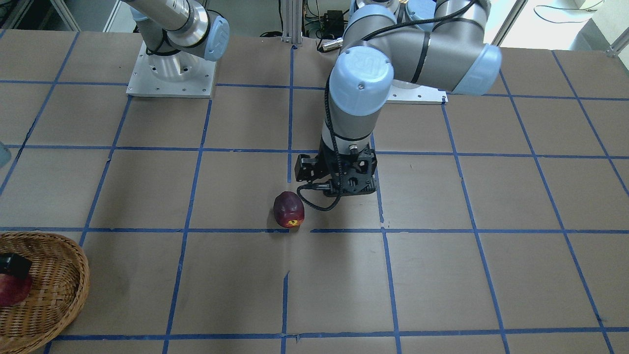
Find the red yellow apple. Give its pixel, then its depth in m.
(14, 290), 0.689 m
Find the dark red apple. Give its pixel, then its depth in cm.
(288, 207), 80.4 cm
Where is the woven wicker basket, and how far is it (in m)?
(58, 294), 0.738 m
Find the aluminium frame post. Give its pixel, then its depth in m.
(291, 10), 1.090 m
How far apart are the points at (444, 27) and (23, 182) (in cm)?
104.2
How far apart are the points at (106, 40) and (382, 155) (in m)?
1.001
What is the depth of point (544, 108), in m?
1.096
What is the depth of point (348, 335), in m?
0.740
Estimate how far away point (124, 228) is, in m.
0.833
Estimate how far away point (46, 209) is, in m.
0.847
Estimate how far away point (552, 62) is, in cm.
120.9
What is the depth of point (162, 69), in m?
1.030
